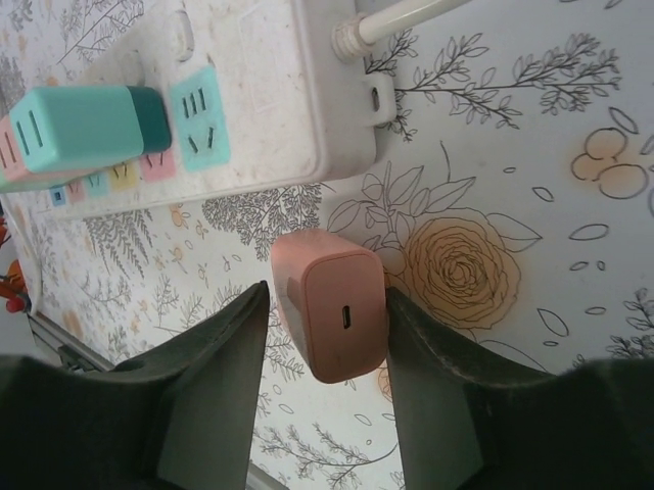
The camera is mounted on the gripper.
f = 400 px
point-to-point distance the pink plug at (332, 327)–the teal adapter at (77, 128): 4.5in
pixel (322, 320) compared to pixel (133, 149), nearer: pixel (322, 320)
measured distance pixel (239, 380) to pixel (529, 38): 4.5in
nearest pick (the teal adapter at (77, 128), pixel (529, 38)): pixel (529, 38)
closest between pixel (20, 159) and pixel (510, 81): pixel (510, 81)
real distance pixel (322, 320) to pixel (133, 149): 4.0in
pixel (407, 301) camera distance: 4.8in
depth reading for the pink plug at (332, 327): 4.8in
